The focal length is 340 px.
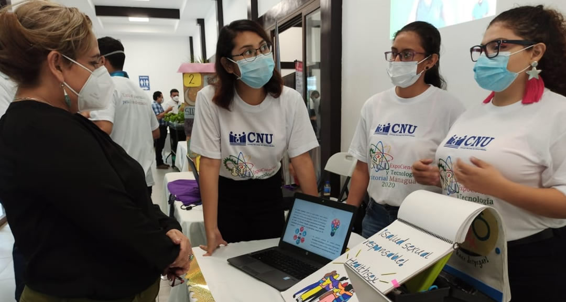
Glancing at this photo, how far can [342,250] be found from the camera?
1048 mm

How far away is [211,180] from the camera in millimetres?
1361

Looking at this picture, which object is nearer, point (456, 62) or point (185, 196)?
point (456, 62)

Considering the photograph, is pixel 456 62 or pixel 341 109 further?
pixel 341 109

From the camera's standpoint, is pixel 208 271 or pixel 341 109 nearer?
pixel 208 271

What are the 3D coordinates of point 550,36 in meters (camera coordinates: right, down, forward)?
(0.78, -0.33, 0.99)

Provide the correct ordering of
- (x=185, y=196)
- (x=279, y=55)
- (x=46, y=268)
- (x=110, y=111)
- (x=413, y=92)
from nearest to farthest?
1. (x=46, y=268)
2. (x=413, y=92)
3. (x=110, y=111)
4. (x=185, y=196)
5. (x=279, y=55)

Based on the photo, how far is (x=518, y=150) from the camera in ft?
3.03

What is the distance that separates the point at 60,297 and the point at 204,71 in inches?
112

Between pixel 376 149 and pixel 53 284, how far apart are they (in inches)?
44.4

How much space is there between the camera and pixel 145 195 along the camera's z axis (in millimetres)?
919

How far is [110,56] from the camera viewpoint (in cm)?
225

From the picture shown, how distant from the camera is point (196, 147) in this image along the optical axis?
4.58ft

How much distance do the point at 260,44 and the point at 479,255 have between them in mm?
1065

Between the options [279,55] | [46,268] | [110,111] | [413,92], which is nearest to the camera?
[46,268]

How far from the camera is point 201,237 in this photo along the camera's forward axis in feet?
6.99

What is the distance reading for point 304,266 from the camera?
3.53ft

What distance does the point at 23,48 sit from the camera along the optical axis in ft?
2.46

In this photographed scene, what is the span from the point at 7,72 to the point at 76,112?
0.61ft

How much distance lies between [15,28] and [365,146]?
124 centimetres

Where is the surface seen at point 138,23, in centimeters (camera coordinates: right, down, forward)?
(-396, -349, 938)

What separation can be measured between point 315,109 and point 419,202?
2752mm

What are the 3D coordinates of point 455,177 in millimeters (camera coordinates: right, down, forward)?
(526, 81, 1047)
